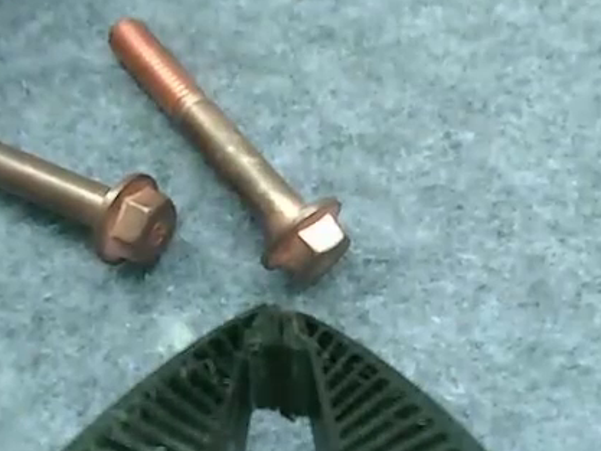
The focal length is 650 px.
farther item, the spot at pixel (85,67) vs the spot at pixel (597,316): the spot at pixel (85,67)
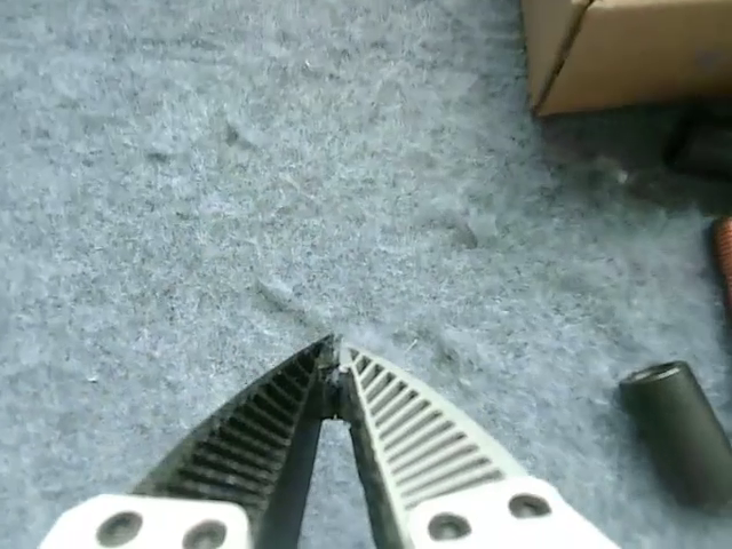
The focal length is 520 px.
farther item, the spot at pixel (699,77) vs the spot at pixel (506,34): the spot at pixel (506,34)
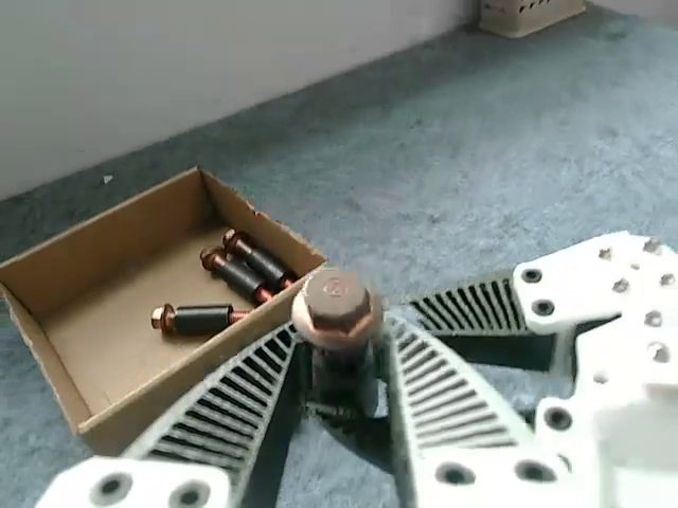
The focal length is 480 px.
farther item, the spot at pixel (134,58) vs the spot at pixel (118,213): the spot at pixel (134,58)
